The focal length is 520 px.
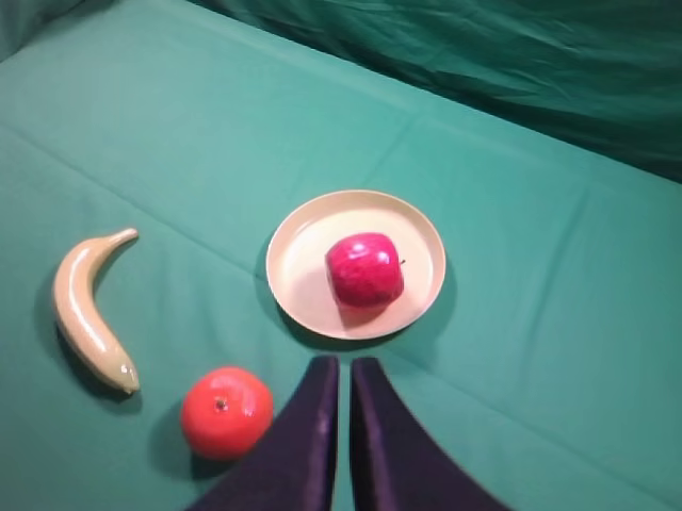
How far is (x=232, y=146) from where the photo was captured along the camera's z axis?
670 mm

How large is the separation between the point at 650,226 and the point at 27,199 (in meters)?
0.710

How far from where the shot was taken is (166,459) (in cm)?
46.1

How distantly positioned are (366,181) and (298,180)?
0.263ft

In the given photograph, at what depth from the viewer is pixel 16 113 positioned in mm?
727

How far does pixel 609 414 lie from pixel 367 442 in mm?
461

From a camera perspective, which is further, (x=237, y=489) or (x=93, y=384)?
(x=93, y=384)

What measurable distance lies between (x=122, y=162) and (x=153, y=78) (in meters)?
0.163

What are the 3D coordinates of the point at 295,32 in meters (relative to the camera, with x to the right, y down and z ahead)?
(-0.072, -0.332, 0.813)

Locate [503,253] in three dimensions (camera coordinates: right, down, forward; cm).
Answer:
(17.0, 0.4, 56.4)

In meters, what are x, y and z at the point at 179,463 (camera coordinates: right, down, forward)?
(-0.139, 0.183, 0.458)

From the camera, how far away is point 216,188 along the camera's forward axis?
0.633 metres

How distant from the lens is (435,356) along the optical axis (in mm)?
503

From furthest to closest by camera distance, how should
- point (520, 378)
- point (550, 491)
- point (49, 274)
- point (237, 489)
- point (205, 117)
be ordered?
point (205, 117), point (49, 274), point (520, 378), point (550, 491), point (237, 489)

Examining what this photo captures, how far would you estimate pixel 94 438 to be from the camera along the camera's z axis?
474mm

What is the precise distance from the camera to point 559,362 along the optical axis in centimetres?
49.7

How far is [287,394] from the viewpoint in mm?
488

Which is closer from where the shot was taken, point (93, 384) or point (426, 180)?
point (93, 384)

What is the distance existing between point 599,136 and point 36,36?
0.828 m

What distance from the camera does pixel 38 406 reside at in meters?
0.493

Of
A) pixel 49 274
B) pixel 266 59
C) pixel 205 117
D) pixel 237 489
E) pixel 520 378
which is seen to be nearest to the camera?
pixel 237 489

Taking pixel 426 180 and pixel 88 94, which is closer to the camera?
pixel 426 180

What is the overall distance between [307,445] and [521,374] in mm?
451
